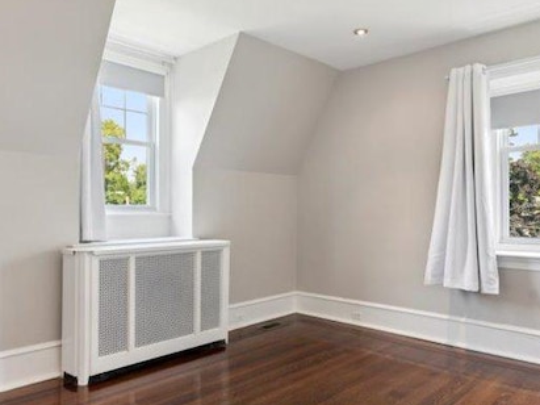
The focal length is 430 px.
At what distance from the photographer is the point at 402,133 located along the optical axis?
12.9ft

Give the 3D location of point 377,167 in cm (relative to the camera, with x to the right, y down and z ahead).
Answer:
(104, -33, 411)

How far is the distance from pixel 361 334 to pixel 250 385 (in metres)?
1.47

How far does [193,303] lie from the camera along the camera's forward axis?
3418 millimetres

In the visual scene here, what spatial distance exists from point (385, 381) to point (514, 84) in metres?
2.50

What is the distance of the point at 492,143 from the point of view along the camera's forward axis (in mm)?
3518

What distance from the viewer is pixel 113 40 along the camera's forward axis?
357 centimetres

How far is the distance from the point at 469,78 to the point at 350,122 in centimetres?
127

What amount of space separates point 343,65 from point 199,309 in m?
2.66

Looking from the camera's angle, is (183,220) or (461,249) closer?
(461,249)

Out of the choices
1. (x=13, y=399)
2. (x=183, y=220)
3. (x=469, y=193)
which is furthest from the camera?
(x=183, y=220)

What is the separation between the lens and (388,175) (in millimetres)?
4025

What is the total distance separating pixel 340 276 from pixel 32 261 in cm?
276

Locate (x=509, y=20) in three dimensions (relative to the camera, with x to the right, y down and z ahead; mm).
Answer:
(1788, -1355, 3169)

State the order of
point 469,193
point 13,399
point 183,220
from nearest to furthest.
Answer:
point 13,399
point 469,193
point 183,220

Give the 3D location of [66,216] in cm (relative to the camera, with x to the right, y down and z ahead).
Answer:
(-143, 10, 309)

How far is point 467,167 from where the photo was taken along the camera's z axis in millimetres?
3281

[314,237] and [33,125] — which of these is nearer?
[33,125]

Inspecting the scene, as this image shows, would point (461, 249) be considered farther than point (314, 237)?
No

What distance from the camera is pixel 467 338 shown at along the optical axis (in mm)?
3434

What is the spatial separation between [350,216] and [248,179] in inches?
42.9

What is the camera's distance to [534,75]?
127 inches

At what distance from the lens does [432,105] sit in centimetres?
369
